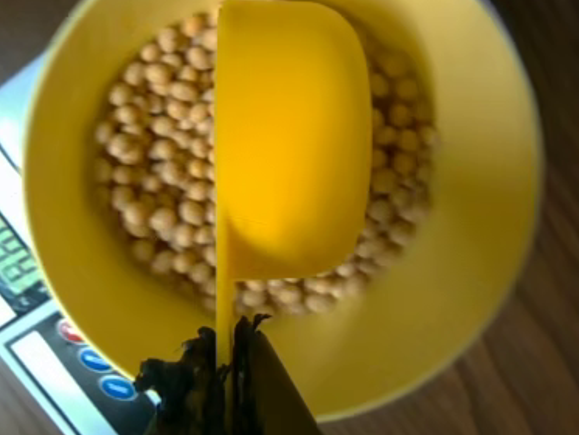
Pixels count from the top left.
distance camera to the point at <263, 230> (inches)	3.8
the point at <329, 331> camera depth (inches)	6.1
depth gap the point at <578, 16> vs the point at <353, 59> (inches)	3.7
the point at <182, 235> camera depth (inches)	5.9
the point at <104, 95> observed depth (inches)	5.3
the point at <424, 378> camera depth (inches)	5.1
